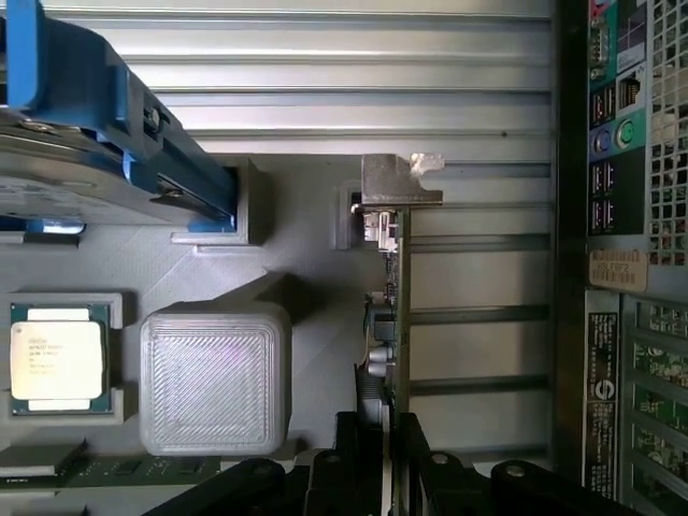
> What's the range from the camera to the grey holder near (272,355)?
0.081 m
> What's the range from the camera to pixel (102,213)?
0.166 m
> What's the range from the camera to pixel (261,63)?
0.223 m
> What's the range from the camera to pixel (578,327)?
0.216 m
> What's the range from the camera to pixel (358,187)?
0.180 m
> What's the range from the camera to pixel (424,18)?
0.226 m
